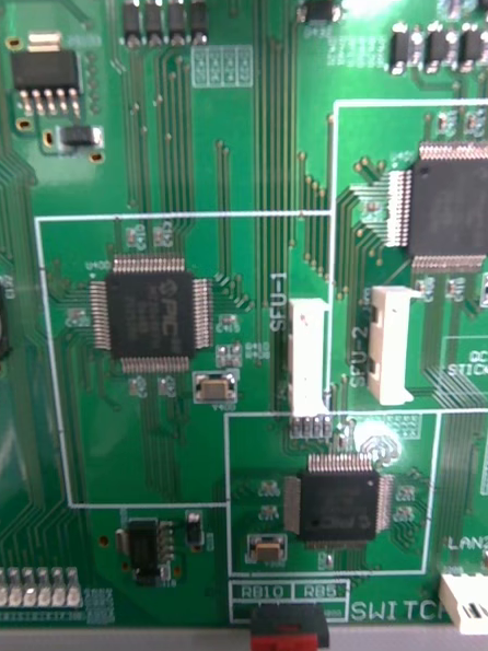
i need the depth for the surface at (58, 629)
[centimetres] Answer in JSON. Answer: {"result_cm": 5.9}
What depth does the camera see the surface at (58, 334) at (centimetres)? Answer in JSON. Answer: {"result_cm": 5.0}
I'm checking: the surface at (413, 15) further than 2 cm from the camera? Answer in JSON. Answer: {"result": true}
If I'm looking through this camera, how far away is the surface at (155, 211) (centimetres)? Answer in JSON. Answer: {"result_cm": 4.7}
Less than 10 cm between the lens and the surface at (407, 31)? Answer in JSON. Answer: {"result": true}
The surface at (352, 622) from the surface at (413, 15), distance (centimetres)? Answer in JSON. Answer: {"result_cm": 7.4}
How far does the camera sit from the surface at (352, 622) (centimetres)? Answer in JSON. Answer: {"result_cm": 5.9}
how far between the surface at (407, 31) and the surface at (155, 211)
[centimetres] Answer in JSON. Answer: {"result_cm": 3.2}
